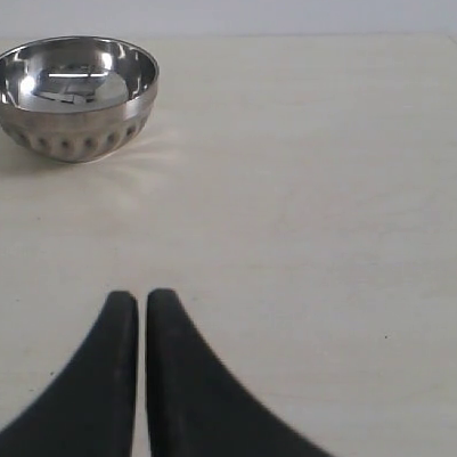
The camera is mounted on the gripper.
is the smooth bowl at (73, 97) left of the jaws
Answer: yes
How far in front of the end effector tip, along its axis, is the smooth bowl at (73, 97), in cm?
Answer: Still 35.8 cm.
